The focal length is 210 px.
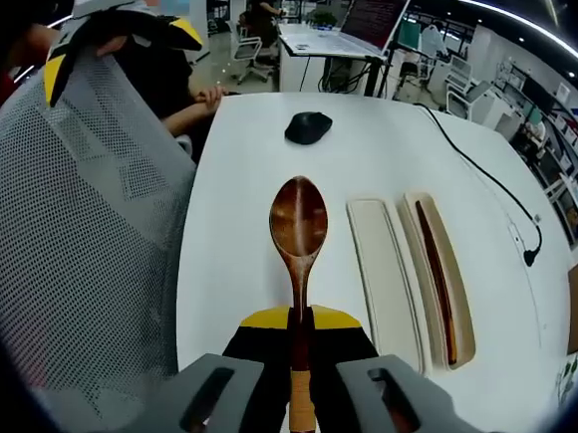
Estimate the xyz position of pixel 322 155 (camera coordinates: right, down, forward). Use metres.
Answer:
(0.053, -0.097, 0.322)

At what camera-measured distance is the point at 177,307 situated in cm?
18.3

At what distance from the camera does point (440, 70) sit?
7.603 ft

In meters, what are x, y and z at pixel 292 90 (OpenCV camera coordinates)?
(0.026, -1.313, 1.903)

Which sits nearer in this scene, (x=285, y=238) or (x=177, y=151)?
(x=285, y=238)

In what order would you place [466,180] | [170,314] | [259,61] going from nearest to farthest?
[170,314] < [466,180] < [259,61]

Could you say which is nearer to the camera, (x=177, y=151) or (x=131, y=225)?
(x=131, y=225)

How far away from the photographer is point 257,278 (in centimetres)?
20.8

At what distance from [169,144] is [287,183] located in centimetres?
21.1

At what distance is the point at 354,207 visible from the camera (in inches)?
10.36

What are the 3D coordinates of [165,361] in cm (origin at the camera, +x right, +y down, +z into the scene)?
(-14.2, 16.6, 16.6)

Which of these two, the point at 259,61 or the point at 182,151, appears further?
the point at 259,61

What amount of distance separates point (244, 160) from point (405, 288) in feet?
0.921

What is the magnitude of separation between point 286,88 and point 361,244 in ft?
7.026

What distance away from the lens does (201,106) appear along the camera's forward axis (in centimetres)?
56.2

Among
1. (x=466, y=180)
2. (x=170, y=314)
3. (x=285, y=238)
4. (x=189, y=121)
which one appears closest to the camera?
(x=285, y=238)

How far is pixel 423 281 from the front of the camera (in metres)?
0.201

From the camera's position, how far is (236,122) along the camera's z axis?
1.230 feet

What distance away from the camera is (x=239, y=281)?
8.09 inches

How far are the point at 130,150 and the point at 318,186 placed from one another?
248 mm

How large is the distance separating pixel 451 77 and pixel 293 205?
4.193 m

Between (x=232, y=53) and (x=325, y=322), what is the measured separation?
3121mm

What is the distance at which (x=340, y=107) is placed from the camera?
0.431 metres
